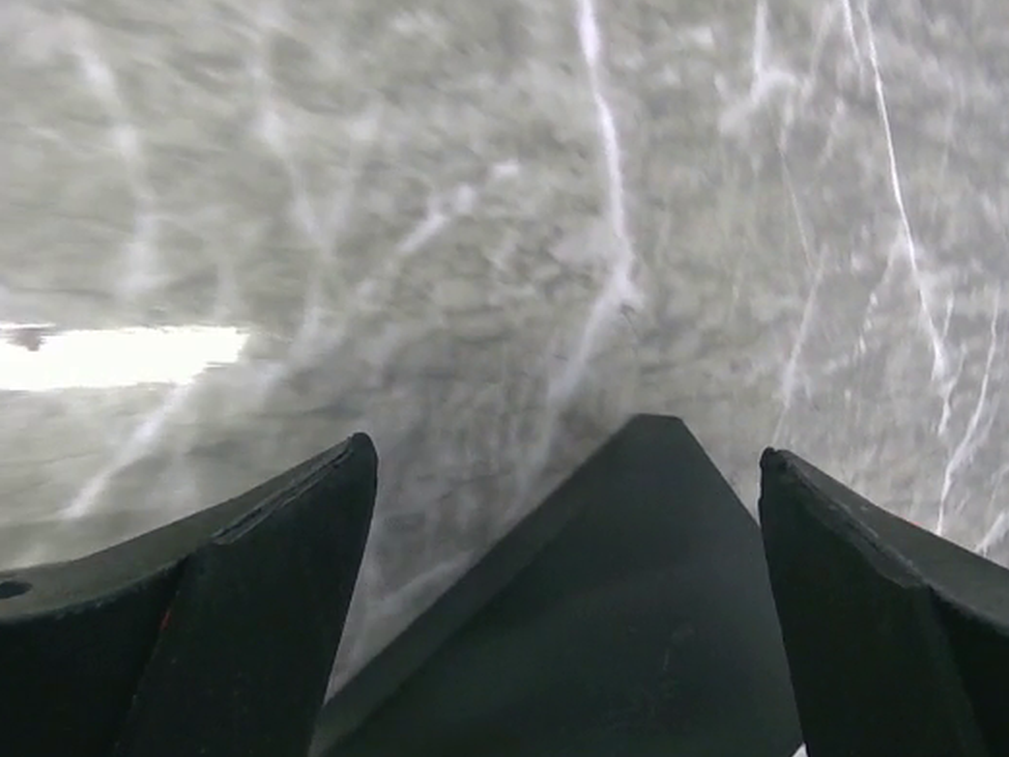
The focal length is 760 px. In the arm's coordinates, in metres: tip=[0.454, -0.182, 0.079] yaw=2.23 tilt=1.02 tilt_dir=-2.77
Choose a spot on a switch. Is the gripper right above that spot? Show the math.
Switch: at (636, 674)
Spot straight below the gripper: (481, 452)
Error right in the picture ≈ 0.035 m
Error up in the picture ≈ -0.056 m
Picture right, in the arm's axes = (cos(yaw), sin(yaw)) = (cos(2.23), sin(2.23)) = (-0.612, 0.790)
Picture up, in the arm's axes = (-sin(yaw), cos(yaw)) = (-0.790, -0.612)
Move = error right × picture right + error up × picture up = 0.035 × (-0.612, 0.790) + (-0.056) × (-0.790, -0.612) = (0.023, 0.062) m
Target = tip + move = (0.454, -0.182) + (0.023, 0.062) = (0.477, -0.120) m
Length of the move = √(0.023² + 0.062²) = 0.066 m
Lined up (within 0.02 m)? 0.066 ≥ 0.02, so no
